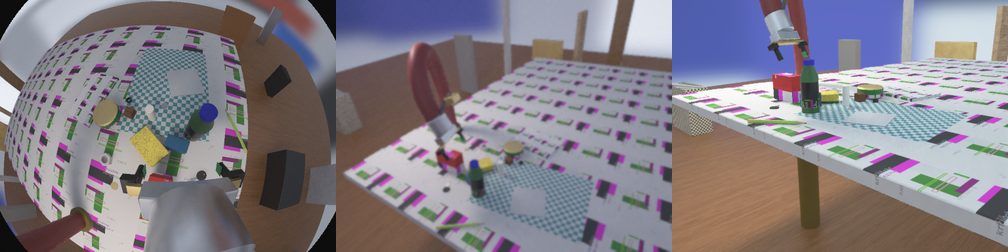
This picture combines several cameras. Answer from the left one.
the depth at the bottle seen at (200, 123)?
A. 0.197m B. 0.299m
A.
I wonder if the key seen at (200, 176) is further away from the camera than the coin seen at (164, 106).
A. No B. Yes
A.
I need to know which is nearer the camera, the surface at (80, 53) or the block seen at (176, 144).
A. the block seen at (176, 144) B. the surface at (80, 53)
A.
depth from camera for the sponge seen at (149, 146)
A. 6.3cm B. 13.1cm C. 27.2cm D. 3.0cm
C.
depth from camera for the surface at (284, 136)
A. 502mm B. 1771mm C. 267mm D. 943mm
D.
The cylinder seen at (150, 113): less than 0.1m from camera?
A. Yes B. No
B.
